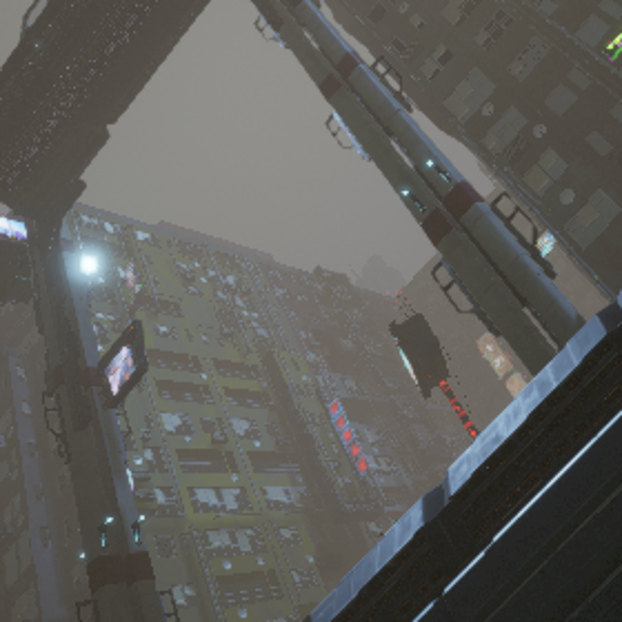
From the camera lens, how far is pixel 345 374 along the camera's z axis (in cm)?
7985

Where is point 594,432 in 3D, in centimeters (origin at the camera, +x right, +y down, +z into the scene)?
(575, 244, 1437)

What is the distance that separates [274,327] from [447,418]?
22.6m

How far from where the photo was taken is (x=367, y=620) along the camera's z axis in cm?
1781

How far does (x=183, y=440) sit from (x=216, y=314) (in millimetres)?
15466

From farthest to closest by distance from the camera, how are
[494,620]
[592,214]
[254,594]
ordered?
[254,594], [592,214], [494,620]

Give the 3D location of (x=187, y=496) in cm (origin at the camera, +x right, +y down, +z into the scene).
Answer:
(-708, 1100, 5129)

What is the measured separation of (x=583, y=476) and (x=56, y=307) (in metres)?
28.8

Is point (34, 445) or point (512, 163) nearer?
point (512, 163)

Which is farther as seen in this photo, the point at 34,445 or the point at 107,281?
the point at 107,281

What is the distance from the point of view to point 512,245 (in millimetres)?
20792

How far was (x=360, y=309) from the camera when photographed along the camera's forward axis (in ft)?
270

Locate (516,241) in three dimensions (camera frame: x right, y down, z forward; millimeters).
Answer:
(6246, -2088, 21021)

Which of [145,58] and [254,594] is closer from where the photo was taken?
[145,58]

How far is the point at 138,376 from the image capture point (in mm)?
33655

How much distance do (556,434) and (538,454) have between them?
0.57 meters

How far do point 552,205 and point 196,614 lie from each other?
31.6 meters

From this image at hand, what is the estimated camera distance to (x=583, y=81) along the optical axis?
91.0 ft

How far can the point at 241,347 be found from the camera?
218 feet

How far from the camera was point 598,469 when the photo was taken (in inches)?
534

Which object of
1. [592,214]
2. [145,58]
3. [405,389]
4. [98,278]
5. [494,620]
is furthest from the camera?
[405,389]

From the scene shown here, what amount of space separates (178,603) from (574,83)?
3527cm

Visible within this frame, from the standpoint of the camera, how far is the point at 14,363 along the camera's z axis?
5496 cm
